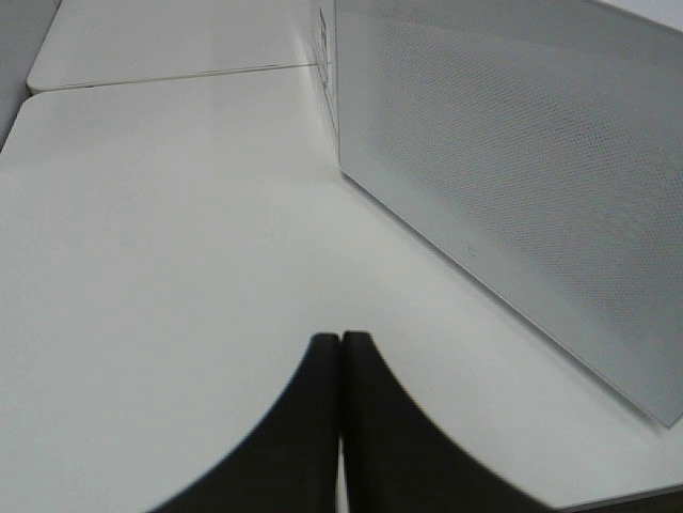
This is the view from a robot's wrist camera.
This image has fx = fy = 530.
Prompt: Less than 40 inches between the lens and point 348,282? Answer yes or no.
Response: yes

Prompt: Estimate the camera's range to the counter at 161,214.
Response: ~19.7 inches

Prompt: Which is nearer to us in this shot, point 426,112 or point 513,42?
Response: point 513,42

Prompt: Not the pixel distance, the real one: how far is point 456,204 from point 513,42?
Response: ~5.4 inches

